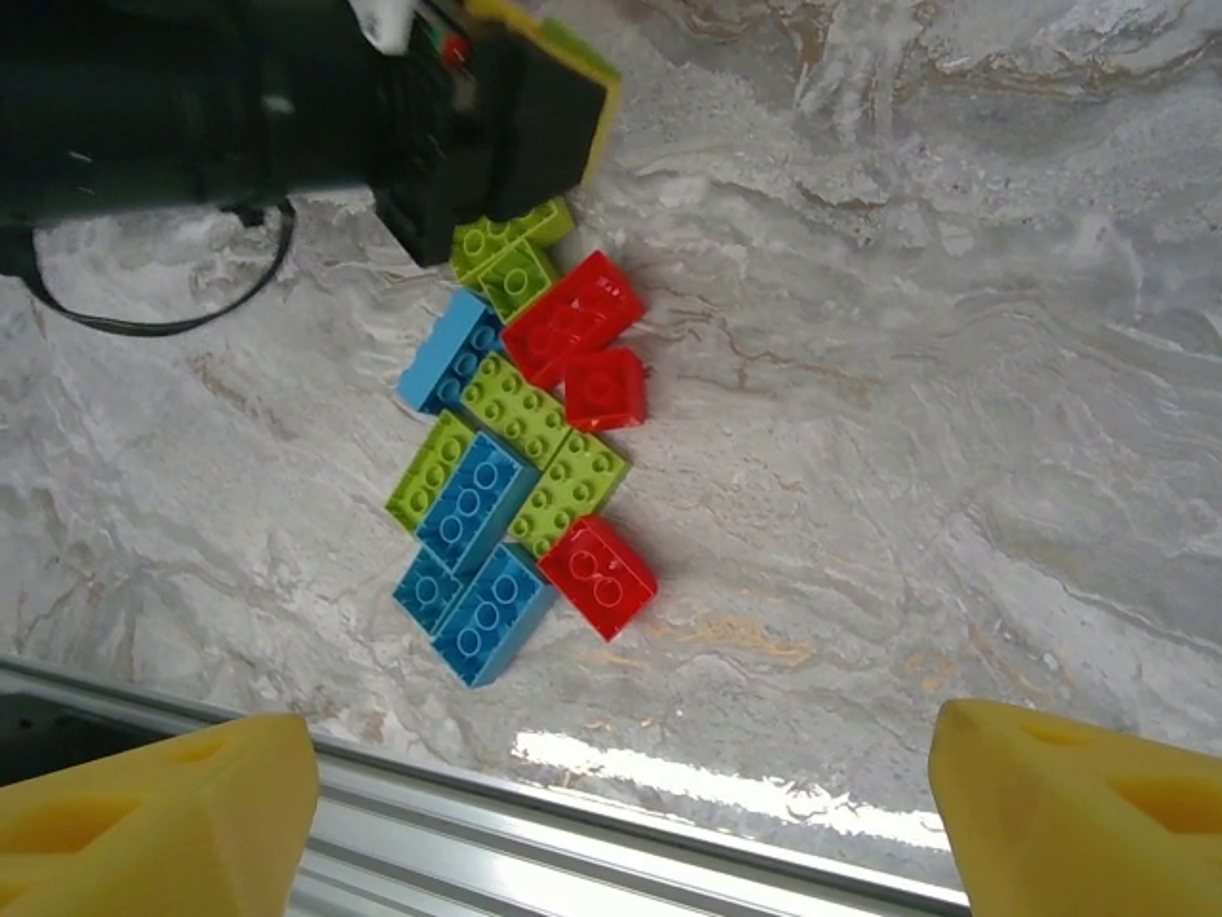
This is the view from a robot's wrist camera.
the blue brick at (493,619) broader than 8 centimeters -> Nope.
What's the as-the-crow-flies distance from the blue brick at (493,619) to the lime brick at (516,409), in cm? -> 10.3 centimeters.
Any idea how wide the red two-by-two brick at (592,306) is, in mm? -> 36 millimeters.
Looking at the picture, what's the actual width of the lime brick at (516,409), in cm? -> 2.9 centimeters.
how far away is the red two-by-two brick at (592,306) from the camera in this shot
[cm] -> 34.5 centimeters.
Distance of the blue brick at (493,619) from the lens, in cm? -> 36.0 centimeters.
